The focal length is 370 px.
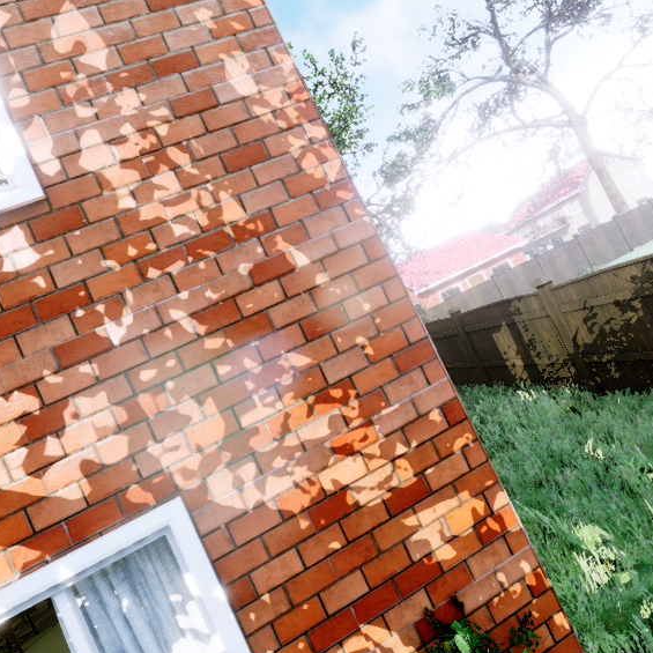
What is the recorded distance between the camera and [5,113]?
176 cm

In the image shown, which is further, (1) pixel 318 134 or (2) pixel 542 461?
(2) pixel 542 461

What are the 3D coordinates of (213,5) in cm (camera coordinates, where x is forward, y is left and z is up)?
(209, 65, 182)

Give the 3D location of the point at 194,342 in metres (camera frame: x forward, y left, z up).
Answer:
(1.83, 0.67, -0.08)

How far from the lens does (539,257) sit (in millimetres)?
23648

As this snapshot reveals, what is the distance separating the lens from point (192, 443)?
177cm

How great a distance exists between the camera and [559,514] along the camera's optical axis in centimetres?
462

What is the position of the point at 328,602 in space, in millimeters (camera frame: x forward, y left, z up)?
(1796, -6, -1354)

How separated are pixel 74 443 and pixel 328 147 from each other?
6.59ft

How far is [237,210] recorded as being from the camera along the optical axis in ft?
6.44

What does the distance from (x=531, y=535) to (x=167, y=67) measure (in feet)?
17.7

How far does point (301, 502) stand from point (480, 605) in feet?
3.59

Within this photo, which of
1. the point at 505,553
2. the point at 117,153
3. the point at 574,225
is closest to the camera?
the point at 117,153

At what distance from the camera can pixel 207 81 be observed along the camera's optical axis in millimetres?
2023

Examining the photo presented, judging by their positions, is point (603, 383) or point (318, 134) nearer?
point (318, 134)

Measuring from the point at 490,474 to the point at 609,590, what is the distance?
2833mm

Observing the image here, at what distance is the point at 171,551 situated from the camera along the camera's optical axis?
5.96 ft

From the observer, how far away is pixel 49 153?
5.93 ft

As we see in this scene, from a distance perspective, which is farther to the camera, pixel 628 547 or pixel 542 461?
pixel 542 461

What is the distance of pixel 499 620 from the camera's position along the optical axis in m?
1.95

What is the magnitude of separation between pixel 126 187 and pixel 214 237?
506mm

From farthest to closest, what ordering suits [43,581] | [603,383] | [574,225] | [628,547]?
[574,225] > [603,383] > [628,547] > [43,581]

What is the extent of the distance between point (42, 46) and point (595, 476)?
23.0 feet
